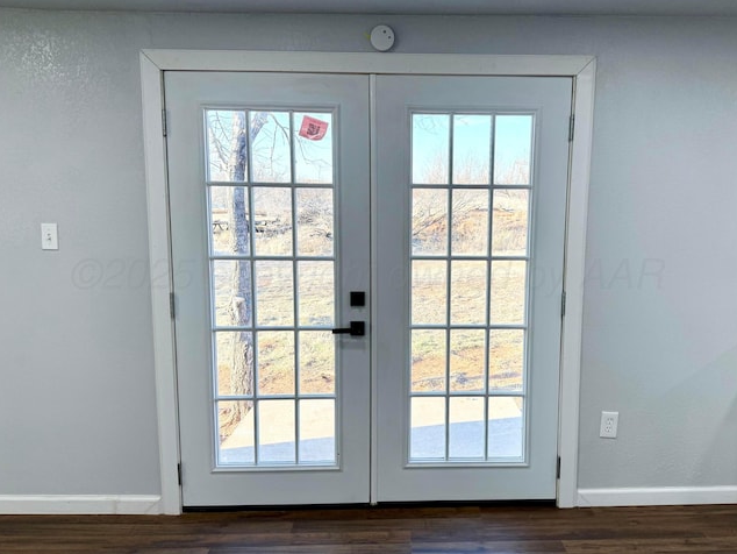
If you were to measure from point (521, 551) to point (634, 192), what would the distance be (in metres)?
1.62

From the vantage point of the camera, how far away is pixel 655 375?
203 centimetres

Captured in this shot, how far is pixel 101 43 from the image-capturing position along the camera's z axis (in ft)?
5.95

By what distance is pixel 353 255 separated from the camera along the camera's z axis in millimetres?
1934

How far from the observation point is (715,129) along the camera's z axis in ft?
6.28

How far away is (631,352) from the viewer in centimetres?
202

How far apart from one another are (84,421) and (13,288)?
0.68 m

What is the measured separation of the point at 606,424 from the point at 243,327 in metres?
1.75

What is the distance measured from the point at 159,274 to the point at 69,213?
18.6 inches

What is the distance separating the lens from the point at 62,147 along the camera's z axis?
73.3 inches

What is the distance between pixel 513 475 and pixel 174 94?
229 cm

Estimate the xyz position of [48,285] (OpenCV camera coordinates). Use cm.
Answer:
(-143, 4, 192)

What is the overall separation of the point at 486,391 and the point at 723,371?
3.69ft

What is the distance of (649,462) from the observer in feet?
6.77

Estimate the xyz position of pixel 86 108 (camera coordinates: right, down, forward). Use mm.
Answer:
(-1207, -719, 1846)

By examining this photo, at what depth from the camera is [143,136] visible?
1.86 meters

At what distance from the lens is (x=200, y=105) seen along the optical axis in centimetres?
184

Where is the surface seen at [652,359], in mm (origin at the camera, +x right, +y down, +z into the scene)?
(1328, 383, 2023)
